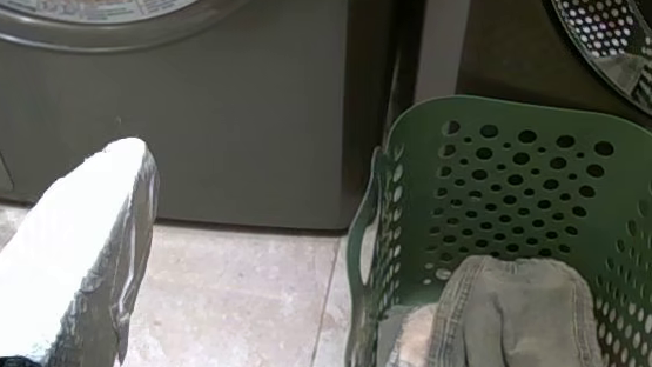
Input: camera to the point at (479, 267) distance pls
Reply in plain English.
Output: Roughly 0.82 metres from the viewpoint.
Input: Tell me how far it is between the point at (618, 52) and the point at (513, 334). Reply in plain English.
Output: About 0.29 metres apart.
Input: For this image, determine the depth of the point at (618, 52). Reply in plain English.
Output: 0.70 metres, roughly.
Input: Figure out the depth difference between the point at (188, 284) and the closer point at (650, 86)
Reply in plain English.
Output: Around 0.28 metres, I think.
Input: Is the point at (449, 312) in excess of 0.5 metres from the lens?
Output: yes
